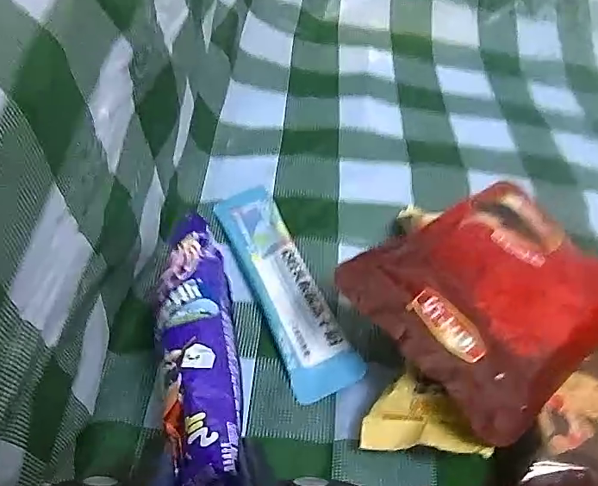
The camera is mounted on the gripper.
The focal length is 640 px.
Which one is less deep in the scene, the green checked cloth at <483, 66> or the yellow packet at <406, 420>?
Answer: yellow packet
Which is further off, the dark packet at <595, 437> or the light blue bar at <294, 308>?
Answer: light blue bar
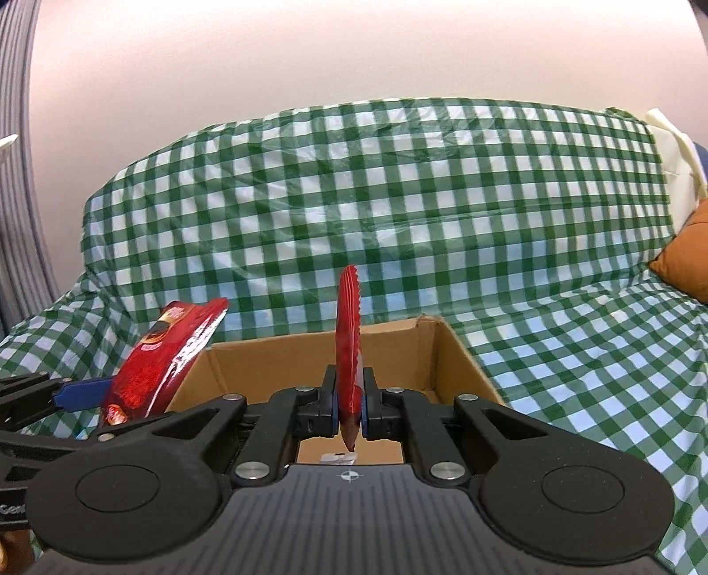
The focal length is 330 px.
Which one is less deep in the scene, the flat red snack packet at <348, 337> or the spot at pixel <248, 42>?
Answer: flat red snack packet at <348, 337>
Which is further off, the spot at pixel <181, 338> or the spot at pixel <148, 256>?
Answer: spot at pixel <148, 256>
